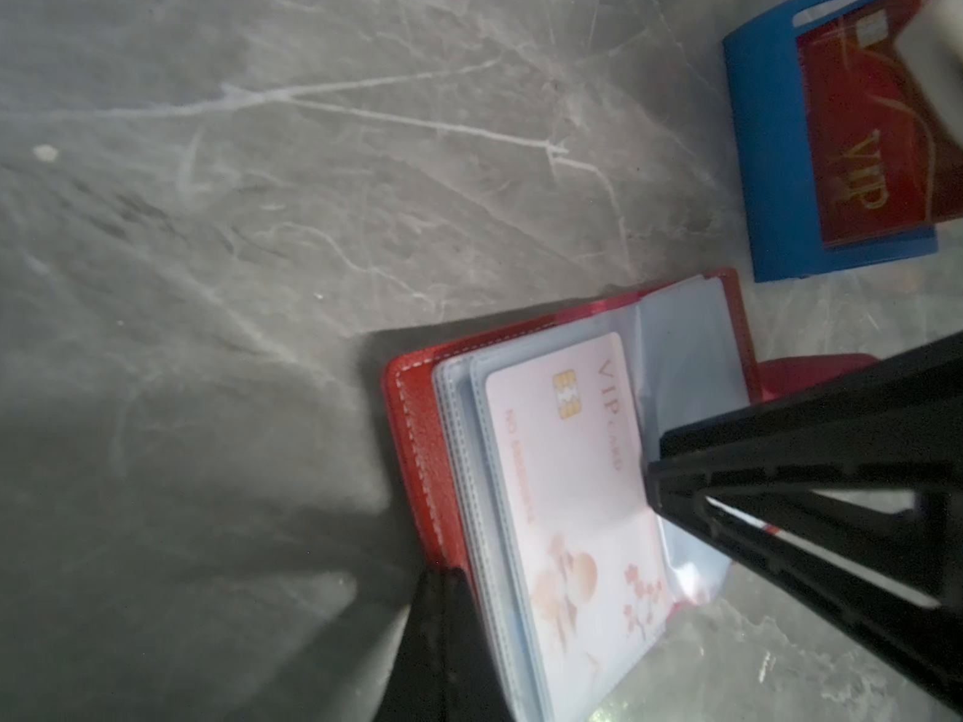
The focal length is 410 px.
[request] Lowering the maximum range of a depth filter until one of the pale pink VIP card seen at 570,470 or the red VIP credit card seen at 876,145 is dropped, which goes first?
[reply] the red VIP credit card
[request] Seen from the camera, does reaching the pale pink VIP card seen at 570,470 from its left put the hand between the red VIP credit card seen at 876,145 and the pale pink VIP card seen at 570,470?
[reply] no
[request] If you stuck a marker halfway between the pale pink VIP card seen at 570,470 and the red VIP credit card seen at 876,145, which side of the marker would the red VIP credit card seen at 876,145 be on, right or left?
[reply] right
